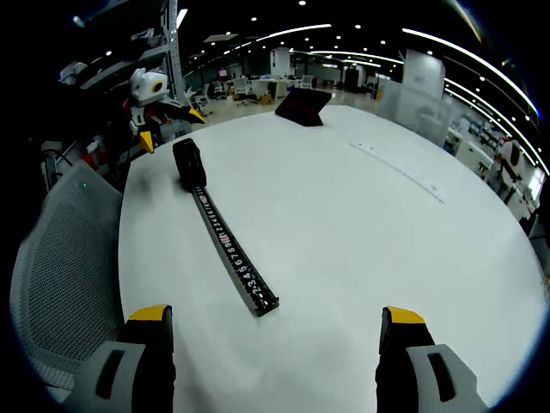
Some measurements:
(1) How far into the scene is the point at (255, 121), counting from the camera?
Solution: 55.0cm
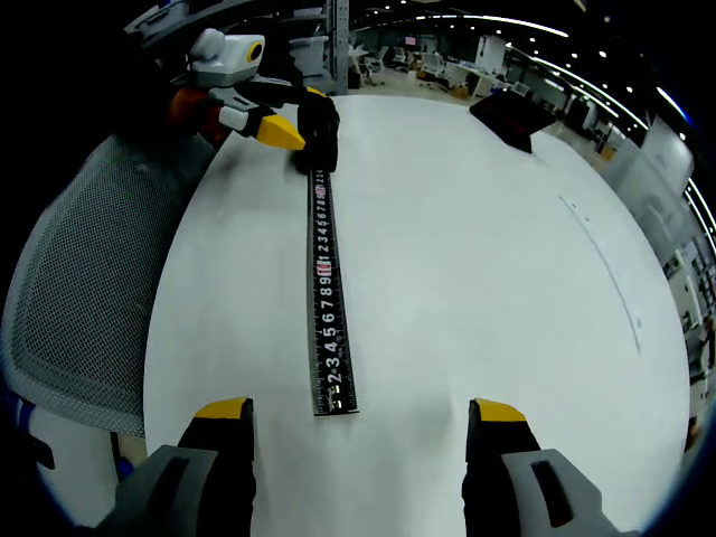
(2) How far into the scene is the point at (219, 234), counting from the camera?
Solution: 20.1cm
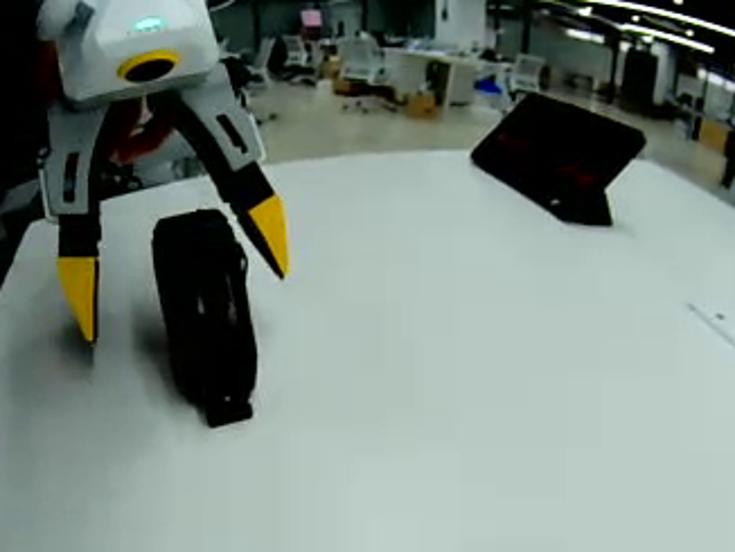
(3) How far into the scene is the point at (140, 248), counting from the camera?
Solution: 39.9cm
